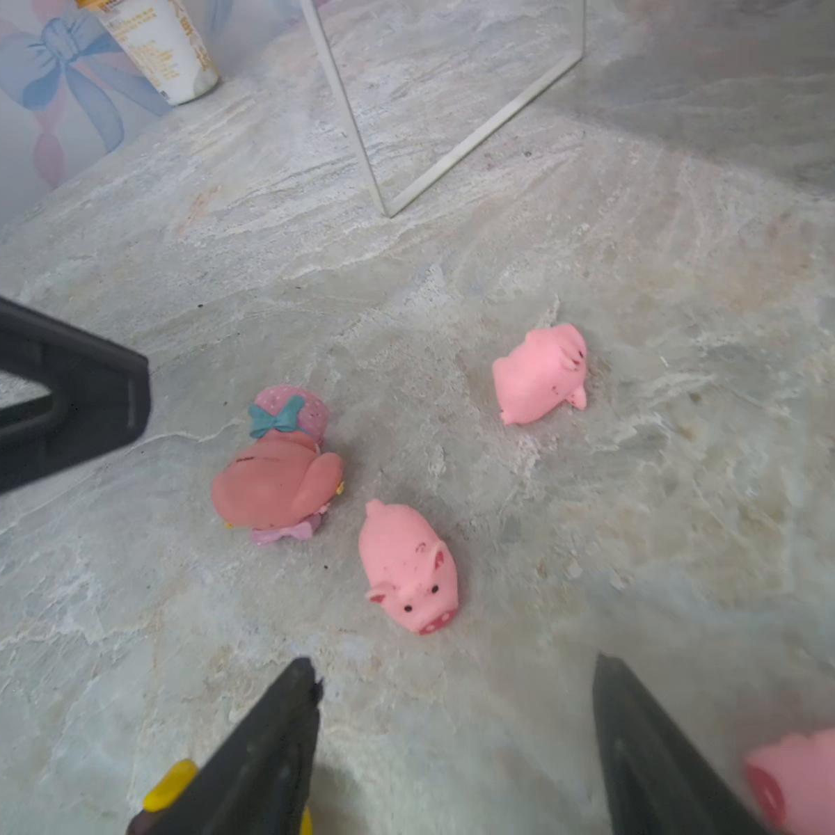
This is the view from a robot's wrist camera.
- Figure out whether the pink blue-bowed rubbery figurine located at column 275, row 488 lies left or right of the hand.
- Left.
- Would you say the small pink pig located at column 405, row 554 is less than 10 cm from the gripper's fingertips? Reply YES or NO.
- YES.
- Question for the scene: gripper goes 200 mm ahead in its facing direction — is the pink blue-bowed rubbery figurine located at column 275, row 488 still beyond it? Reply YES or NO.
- NO.
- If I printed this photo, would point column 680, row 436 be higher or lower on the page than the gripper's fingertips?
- Higher.
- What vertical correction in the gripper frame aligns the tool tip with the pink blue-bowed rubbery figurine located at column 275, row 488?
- 2.1 cm down.
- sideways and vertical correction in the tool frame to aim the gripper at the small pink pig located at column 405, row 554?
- 2.2 cm left; 3.0 cm down.
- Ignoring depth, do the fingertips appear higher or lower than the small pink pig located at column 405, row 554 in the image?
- Lower.
